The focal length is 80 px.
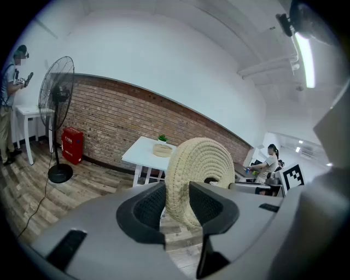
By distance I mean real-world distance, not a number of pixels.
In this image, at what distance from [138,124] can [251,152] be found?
3.278 m

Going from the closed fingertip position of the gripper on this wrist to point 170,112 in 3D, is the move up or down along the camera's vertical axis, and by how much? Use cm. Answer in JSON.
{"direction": "up", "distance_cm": 50.9}

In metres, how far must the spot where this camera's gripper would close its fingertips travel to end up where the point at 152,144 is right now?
0.991

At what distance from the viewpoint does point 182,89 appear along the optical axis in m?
1.137

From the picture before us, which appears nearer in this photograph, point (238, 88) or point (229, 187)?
point (229, 187)

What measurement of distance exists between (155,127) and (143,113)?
0.287 m

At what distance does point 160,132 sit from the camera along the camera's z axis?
4.391ft

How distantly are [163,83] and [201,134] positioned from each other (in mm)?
1085

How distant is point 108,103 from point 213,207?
1574 mm

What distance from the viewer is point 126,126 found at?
117.3cm

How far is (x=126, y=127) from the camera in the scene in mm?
1174

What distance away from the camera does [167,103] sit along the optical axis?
4.111 ft

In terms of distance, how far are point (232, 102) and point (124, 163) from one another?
241.1cm

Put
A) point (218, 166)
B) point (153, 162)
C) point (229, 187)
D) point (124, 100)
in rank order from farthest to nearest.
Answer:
1. point (124, 100)
2. point (153, 162)
3. point (229, 187)
4. point (218, 166)

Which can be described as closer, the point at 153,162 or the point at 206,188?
the point at 206,188

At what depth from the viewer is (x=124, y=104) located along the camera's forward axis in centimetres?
108.6

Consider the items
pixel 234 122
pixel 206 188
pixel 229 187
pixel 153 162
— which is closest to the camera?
pixel 206 188

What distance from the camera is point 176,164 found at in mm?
110

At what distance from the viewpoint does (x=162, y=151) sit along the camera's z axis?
77.3 cm

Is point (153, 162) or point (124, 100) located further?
point (124, 100)

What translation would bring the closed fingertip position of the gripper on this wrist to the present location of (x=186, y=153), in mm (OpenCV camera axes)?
(7, -35, 7)

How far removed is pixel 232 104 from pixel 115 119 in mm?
2166

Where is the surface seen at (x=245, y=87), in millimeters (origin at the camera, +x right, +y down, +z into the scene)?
(1649, -1266, 1418)

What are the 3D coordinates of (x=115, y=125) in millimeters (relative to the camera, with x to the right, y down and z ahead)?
(-956, -242, 1120)

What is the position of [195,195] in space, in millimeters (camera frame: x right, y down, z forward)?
(25, 70, 92)

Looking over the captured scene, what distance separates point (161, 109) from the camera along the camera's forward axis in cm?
125.8

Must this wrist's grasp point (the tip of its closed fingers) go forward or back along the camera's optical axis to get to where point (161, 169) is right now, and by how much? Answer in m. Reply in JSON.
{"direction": "forward", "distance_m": 0.477}
